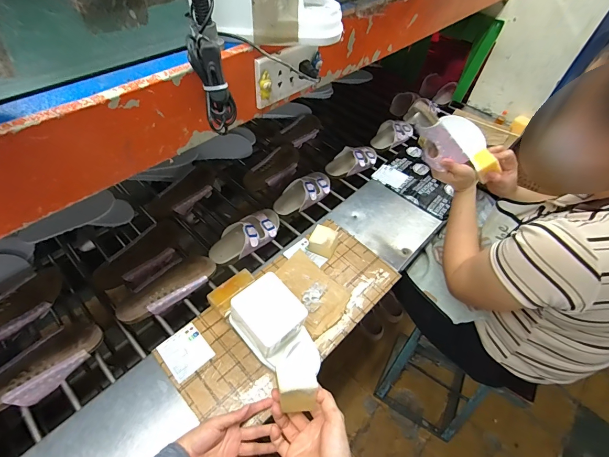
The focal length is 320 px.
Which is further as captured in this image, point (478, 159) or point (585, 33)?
point (585, 33)

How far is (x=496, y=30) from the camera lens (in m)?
1.13

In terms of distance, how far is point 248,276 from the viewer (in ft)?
2.21

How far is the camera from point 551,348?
61.4 centimetres

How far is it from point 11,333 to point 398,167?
3.459 feet

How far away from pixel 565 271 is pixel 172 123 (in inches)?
23.43

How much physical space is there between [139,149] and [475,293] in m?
0.64

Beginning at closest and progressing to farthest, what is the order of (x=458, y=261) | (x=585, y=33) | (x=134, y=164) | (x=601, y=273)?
(x=134, y=164), (x=601, y=273), (x=458, y=261), (x=585, y=33)

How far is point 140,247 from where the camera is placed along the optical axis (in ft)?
2.62

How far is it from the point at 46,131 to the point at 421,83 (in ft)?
5.01

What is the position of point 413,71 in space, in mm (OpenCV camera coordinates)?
(501, -722, 1466)

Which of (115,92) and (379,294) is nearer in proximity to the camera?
(115,92)

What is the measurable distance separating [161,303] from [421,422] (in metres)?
1.15

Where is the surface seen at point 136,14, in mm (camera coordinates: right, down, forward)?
(-150, -191, 285)

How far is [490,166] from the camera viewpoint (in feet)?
2.34

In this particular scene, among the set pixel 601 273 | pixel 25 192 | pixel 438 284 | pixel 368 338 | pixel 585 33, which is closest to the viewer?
pixel 25 192

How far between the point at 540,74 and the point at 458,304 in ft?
2.93

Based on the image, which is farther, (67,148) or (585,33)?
(585,33)

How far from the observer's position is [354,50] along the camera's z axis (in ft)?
1.90

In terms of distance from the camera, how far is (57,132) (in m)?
0.30

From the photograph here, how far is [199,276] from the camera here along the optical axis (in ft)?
2.43

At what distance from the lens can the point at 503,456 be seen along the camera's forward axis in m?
1.24

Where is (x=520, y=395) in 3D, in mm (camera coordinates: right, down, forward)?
(559, 431, 827)
